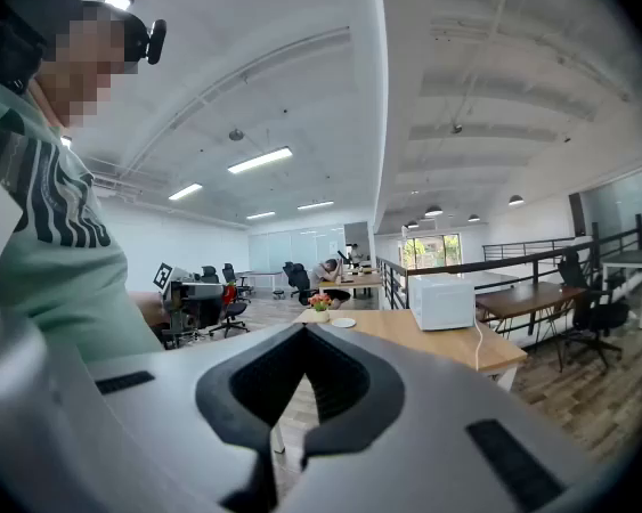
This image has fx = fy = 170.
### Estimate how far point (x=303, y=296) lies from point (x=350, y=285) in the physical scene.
approx. 0.96 meters

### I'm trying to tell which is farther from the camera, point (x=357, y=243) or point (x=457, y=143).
point (x=357, y=243)

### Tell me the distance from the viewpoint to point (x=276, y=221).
approx. 6.31 meters

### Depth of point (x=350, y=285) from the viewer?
approx. 2.58 meters

